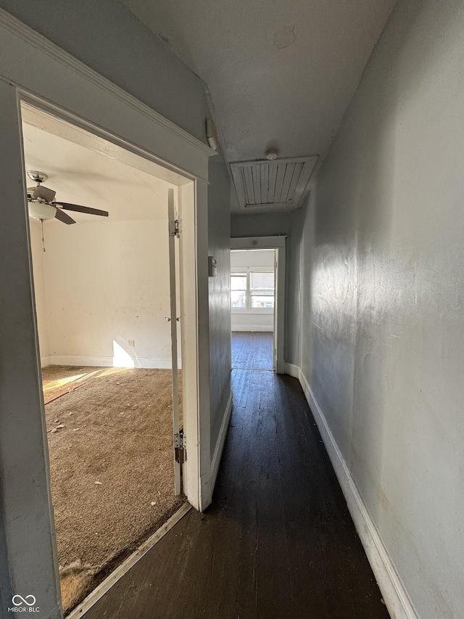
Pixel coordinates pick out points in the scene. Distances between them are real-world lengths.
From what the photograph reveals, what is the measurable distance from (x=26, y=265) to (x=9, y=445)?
0.53 metres

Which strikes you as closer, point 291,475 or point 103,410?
point 291,475

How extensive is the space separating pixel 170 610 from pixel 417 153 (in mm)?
2041

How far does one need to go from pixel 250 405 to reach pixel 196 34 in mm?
2976

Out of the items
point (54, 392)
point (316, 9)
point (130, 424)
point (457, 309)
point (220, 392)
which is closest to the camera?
point (457, 309)

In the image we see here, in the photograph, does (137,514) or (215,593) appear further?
(137,514)

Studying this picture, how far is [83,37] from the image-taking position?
2.80ft

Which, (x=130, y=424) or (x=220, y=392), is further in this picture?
(x=130, y=424)

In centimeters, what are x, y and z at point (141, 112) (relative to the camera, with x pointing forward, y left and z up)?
(104, 38, 83)

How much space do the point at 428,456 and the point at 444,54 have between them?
1.25m

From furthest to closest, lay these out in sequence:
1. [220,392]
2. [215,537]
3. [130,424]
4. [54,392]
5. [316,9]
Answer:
[54,392]
[130,424]
[220,392]
[215,537]
[316,9]

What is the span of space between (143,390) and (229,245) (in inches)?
90.4

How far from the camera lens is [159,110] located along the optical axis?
1143 millimetres

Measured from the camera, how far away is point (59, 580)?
0.85 m

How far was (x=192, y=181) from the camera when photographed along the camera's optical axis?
1.33m

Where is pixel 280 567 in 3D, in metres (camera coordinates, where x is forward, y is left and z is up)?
(1.20, -0.24, -1.25)

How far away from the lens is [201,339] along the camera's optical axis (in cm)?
145

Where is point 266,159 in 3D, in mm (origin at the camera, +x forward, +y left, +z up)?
(2193, -306, 1334)

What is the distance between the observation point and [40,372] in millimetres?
804

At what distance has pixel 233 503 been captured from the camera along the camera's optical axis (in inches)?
61.7

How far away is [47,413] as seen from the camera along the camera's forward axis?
2770 millimetres

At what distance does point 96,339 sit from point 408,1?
5.02 meters

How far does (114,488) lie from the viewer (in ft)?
5.54
